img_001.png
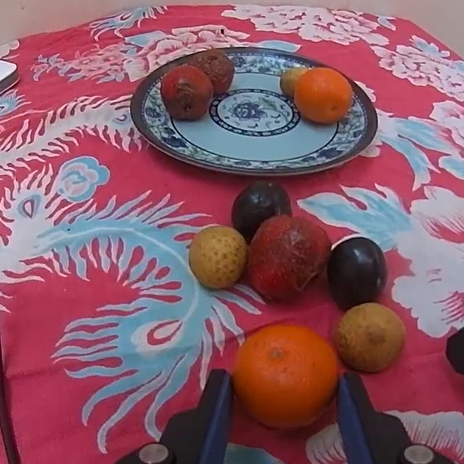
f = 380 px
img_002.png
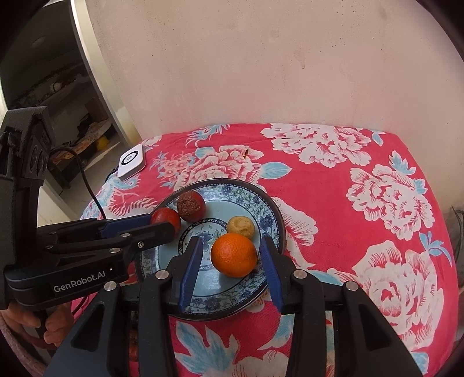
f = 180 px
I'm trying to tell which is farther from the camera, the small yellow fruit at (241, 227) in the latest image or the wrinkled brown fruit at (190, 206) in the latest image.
The wrinkled brown fruit is deeper.
